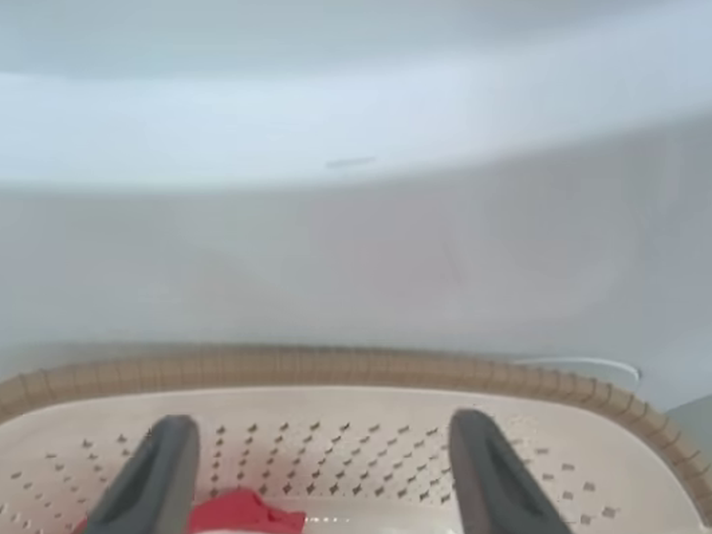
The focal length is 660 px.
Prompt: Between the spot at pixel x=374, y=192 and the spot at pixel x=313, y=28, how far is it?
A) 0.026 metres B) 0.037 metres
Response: B

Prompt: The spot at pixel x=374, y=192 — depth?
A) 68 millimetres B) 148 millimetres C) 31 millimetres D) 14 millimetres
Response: B

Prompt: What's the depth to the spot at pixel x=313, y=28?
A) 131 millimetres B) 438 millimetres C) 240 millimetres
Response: A

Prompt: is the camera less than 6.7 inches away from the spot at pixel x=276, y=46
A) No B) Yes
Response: B

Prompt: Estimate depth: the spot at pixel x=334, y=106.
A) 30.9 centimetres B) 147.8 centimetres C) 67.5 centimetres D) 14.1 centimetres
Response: D

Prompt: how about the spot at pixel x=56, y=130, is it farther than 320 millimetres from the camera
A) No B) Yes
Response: A

